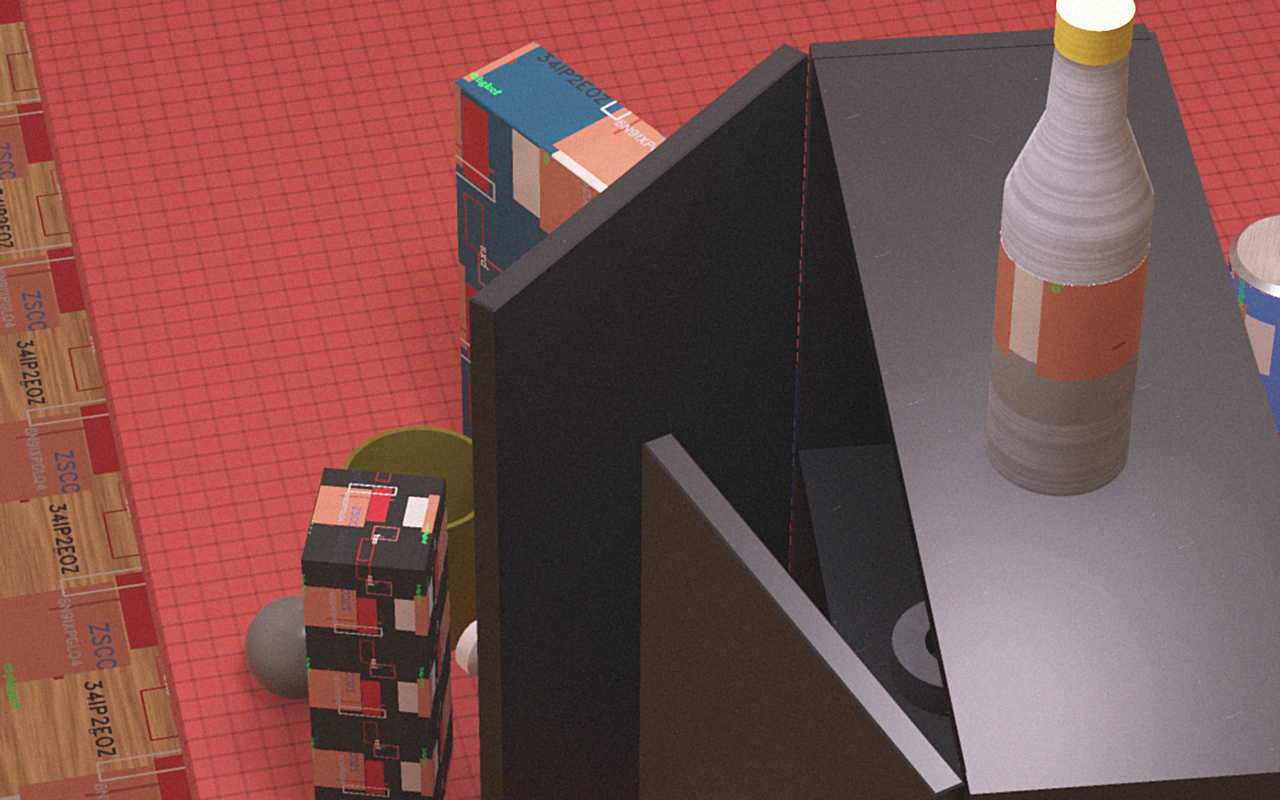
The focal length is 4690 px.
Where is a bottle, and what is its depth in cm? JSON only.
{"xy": [1072, 270], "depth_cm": 186.2}
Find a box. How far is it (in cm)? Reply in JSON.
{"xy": [378, 637], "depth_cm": 237.3}
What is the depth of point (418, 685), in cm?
239.3
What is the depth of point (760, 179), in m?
2.181
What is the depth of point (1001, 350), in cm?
191.4
